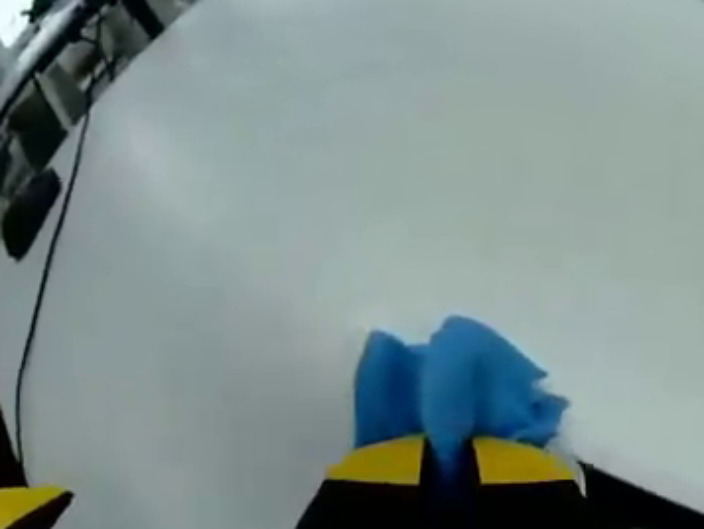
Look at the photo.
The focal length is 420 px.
- nearer item, the spot at x=150, y=350 vs the spot at x=225, y=409: the spot at x=225, y=409
- nearer item, the spot at x=564, y=451 vs the spot at x=162, y=423: the spot at x=564, y=451
- nearer item, the spot at x=430, y=399 vs the spot at x=133, y=66: the spot at x=430, y=399
- straight-line distance the spot at x=133, y=66 to the spot at x=162, y=423: 45.2 cm
- the spot at x=582, y=350 depth from viewpoint: 13.2 cm
- spatial distance the spot at x=225, y=409 to the spot at x=564, y=451: 14.1 cm
